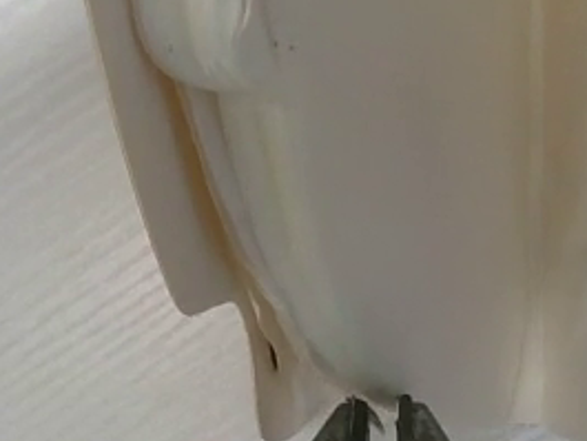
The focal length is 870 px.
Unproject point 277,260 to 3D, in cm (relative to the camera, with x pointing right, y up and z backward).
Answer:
(-0.2, -0.6, -12.0)

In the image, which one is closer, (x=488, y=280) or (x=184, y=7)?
(x=184, y=7)

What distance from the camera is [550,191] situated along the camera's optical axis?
0.549 feet

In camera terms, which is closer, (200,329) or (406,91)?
(406,91)

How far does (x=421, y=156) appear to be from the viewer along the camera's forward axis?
0.132 m

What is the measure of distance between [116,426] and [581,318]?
105mm

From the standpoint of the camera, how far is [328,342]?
129mm

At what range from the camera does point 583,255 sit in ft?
0.560

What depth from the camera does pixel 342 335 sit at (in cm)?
12.9

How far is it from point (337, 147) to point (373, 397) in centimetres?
4.6

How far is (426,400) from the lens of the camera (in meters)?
0.154

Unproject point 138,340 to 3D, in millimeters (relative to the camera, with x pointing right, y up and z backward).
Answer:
(-34, -27, -195)

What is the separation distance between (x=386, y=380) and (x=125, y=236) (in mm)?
78

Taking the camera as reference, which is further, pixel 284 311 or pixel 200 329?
pixel 200 329

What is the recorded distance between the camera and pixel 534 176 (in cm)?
16.6

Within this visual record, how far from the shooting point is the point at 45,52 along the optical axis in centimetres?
19.6

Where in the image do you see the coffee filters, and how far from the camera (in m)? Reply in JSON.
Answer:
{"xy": [428, 98], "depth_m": 0.131}
